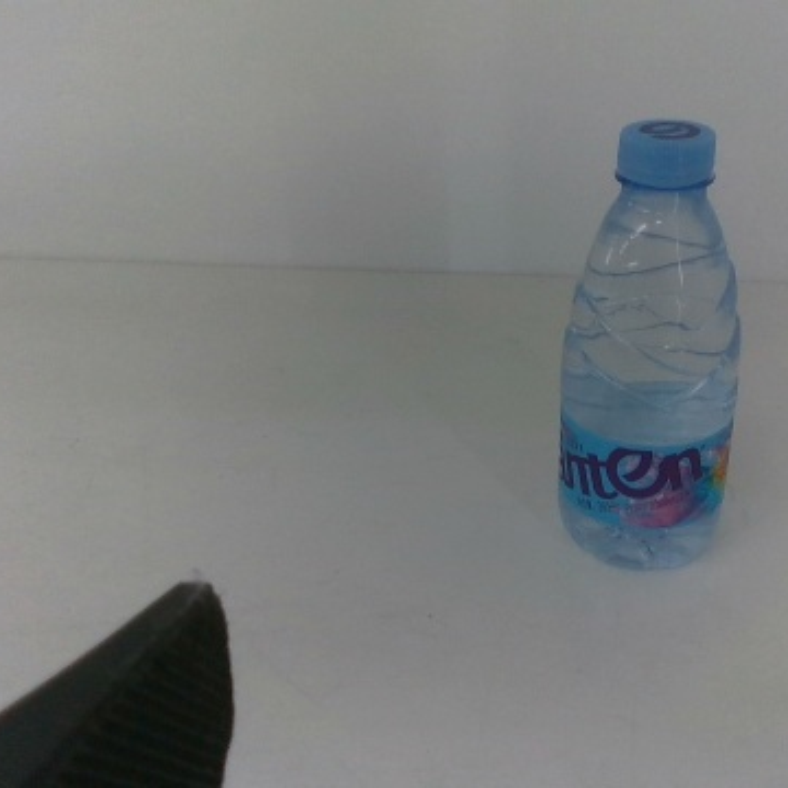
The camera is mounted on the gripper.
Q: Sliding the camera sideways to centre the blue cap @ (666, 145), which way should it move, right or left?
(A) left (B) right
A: B
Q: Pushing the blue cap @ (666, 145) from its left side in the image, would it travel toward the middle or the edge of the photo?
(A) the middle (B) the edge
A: B
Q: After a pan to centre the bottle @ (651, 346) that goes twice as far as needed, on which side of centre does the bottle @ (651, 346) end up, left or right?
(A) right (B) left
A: B
